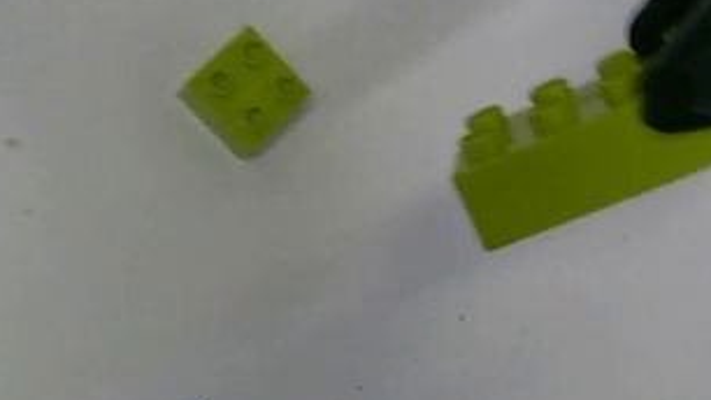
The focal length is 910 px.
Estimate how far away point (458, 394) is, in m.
0.368
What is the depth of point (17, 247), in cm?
29.6
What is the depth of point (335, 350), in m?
0.345
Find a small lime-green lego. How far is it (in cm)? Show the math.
Position in the image: (549, 163)
Edges: (584, 87), (627, 198)
Apparent span = √((627 - 584)² + (198 - 87)²) = 119 px
True span ≈ 2.6 cm
Depth = focal length × true span / apparent span = 910 × 2.6 / 119 = 19.9 cm
